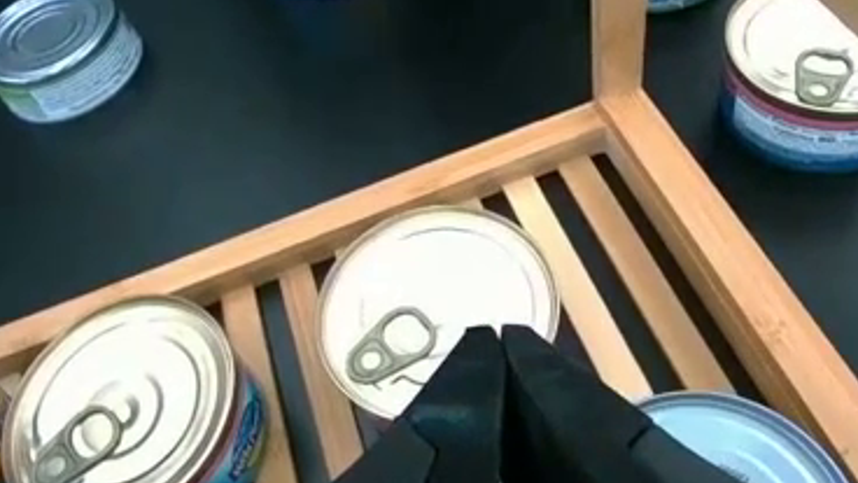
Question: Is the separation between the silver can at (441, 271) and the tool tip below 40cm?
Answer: yes

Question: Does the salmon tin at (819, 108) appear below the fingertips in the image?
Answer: No.

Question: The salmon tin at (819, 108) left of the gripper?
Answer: no

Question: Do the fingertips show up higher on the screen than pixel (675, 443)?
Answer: Yes.

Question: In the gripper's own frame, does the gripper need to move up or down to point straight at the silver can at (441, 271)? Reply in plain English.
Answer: For pointing at the silver can at (441, 271), the required vertical shift in the gripper's own frame is down.

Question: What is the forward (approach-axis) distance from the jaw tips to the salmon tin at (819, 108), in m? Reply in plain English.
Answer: Measured along the approach axis, the fingertips are short of the salmon tin at (819, 108) by 0.194m.

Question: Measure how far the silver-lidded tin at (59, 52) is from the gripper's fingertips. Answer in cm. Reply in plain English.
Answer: The gap between the jaw tips and the silver-lidded tin at (59, 52) is about 38.2cm.

